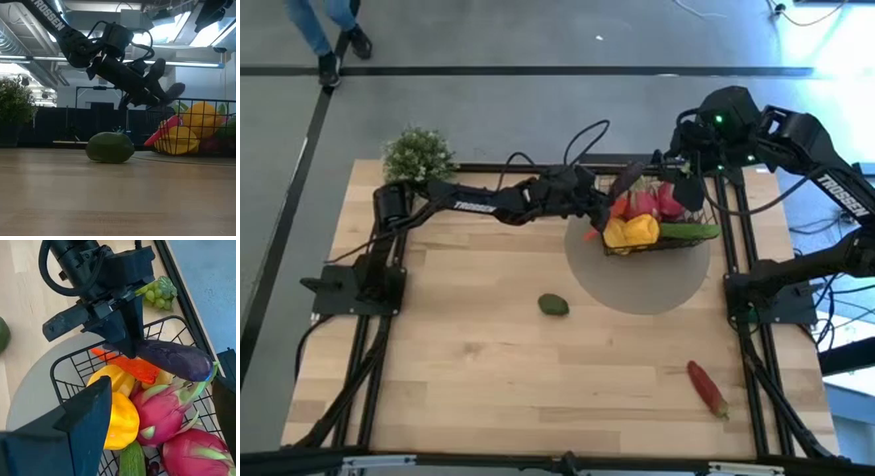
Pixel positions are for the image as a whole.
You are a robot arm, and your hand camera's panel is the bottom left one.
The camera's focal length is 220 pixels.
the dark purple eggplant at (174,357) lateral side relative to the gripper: right
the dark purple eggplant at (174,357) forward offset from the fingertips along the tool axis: 123mm
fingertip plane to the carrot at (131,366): 239mm
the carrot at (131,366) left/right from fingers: 18mm to the left
